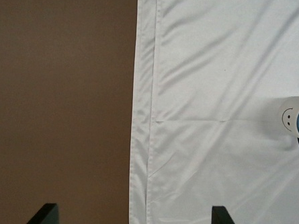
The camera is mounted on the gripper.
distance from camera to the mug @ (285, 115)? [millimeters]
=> Approximately 558 mm.
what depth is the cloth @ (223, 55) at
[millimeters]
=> Approximately 577 mm.
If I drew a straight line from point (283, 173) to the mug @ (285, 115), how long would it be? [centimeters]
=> Approximately 15.4 cm.
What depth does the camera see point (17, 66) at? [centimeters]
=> Approximately 58.9 cm.
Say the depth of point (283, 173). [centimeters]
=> Approximately 61.3 cm.
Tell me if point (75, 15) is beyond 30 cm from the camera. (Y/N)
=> Y.
